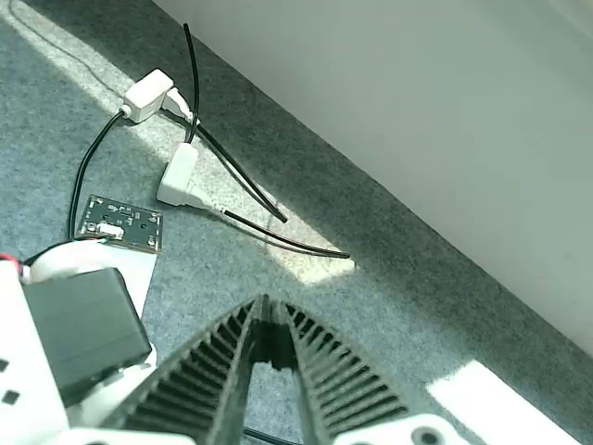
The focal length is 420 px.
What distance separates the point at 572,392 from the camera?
434mm

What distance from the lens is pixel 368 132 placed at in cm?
42.8

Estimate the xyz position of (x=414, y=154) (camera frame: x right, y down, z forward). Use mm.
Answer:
(106, -69, 415)

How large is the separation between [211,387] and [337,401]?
2.7 centimetres

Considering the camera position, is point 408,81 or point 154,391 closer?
point 154,391

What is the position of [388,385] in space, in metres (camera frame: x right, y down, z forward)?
(0.018, 0.035, 0.091)

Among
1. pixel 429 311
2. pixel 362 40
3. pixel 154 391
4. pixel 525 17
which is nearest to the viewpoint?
pixel 154 391

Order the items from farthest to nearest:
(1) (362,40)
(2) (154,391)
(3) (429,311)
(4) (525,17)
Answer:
(3) (429,311) → (1) (362,40) → (4) (525,17) → (2) (154,391)

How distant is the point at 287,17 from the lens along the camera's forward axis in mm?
394

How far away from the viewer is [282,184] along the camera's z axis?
41.7 cm

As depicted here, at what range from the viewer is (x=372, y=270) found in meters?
0.411

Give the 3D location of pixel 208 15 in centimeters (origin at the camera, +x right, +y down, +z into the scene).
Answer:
(-10.3, -21.9, 44.1)

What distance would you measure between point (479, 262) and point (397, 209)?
0.354 ft

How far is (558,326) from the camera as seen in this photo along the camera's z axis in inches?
18.15

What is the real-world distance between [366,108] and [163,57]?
0.711ft

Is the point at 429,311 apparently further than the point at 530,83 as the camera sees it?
Yes

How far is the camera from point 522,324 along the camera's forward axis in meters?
0.451

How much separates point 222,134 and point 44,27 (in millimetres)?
196

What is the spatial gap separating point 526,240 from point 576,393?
17.6cm

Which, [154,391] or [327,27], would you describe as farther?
[327,27]

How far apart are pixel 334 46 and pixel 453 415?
34.9cm

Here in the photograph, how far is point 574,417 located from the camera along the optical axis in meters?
0.421

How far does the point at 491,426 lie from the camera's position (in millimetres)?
380
